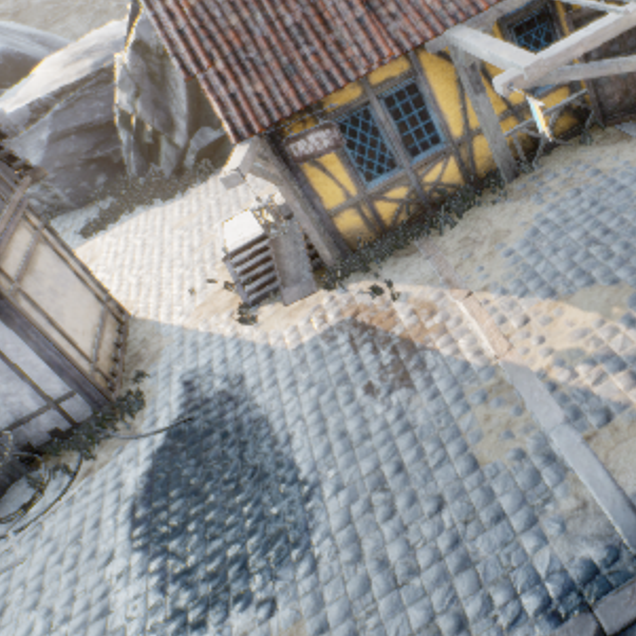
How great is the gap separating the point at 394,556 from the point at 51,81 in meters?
25.2

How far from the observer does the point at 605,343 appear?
7.61m

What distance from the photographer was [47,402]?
39.0 ft

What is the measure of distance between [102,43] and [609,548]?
91.6 feet

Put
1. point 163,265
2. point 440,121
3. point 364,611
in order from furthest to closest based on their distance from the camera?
point 163,265 > point 440,121 > point 364,611

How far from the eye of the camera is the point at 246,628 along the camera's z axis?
7.63 metres

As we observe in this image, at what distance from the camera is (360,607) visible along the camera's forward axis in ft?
23.1

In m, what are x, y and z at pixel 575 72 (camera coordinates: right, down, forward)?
(3.15, -3.00, 7.56)

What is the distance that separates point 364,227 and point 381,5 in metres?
3.63

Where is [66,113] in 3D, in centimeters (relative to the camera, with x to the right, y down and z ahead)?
(-742, -640, 2197)

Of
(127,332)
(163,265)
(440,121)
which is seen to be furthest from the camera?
(163,265)

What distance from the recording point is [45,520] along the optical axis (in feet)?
35.7

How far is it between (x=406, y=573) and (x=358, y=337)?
3.95 m

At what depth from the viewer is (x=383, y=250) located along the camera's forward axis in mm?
11307

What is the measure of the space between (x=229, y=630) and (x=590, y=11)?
31.8ft

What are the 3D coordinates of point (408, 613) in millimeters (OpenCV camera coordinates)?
(922, 2730, 6688)

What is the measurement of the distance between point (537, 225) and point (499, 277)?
1218 millimetres

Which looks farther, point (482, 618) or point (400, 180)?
point (400, 180)

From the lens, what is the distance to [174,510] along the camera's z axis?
377 inches

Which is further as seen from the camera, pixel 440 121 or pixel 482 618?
pixel 440 121

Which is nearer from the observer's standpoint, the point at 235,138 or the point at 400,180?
the point at 235,138

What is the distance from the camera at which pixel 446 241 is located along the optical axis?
10874mm

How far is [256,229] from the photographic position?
13.0 metres
